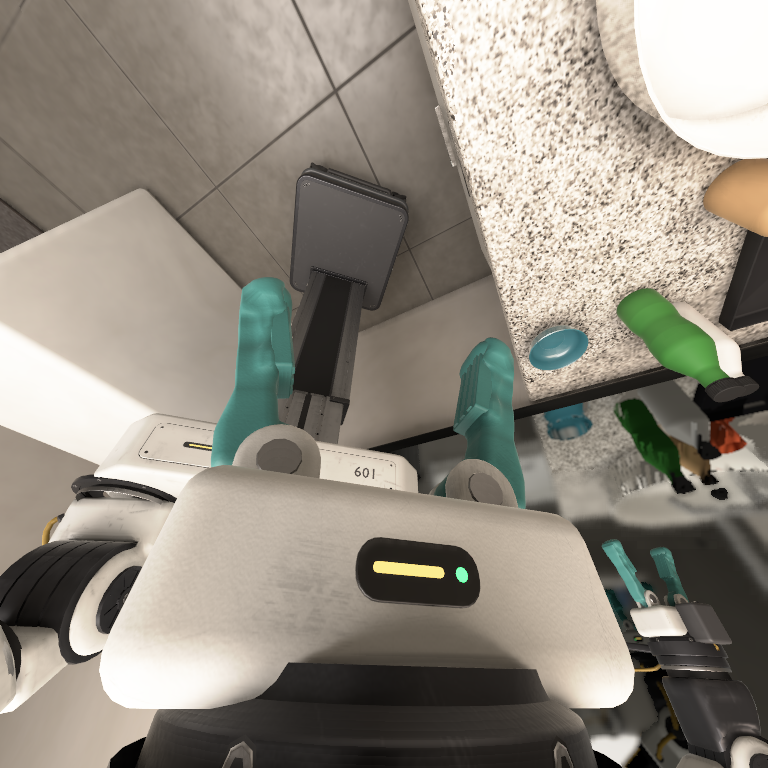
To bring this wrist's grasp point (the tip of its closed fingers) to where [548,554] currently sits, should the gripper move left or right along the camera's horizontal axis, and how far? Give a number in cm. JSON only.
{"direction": "right", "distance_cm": 2.8}

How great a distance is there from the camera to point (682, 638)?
1.108 feet

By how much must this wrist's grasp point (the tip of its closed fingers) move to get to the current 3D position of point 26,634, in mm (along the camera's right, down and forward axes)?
(-312, 240, 137)

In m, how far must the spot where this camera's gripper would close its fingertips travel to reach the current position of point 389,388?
1.187

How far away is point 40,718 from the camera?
110.1 cm

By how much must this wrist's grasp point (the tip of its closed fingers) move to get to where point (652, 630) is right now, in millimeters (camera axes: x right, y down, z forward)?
(322, 318, 235)

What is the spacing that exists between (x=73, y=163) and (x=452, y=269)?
162.5 cm

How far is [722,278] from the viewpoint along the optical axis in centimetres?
59.0

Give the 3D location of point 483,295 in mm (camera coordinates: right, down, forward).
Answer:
(469, -417, 1395)

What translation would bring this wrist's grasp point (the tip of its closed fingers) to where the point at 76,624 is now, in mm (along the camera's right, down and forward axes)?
(-288, 247, 156)

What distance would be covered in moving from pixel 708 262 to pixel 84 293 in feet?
5.180

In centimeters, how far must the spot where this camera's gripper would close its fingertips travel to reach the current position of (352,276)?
119.8

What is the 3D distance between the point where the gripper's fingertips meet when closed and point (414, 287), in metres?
1.495

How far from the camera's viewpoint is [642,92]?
1.088 feet

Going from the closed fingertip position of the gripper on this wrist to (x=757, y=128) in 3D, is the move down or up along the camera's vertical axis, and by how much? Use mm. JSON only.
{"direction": "up", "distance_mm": 305}

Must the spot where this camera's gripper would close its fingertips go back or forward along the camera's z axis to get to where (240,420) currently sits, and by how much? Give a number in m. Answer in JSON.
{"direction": "back", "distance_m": 0.052}

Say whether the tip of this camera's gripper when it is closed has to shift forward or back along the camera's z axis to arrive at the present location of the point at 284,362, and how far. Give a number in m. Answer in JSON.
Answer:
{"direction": "back", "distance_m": 0.038}

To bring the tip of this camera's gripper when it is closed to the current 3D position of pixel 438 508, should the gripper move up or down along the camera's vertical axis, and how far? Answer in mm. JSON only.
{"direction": "down", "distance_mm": 43}

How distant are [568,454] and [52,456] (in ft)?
9.671

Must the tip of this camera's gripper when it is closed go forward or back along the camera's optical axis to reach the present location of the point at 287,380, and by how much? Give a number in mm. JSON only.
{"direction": "back", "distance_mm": 33}
